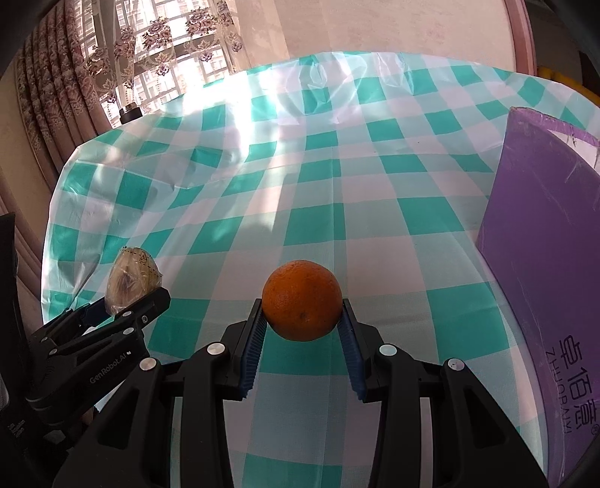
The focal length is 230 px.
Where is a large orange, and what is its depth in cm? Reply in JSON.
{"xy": [300, 294], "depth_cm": 9.7}
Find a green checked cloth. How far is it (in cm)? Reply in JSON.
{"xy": [359, 165], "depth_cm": 28.6}
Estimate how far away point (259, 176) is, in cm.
32.4
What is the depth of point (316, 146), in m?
0.36
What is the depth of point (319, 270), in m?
0.11
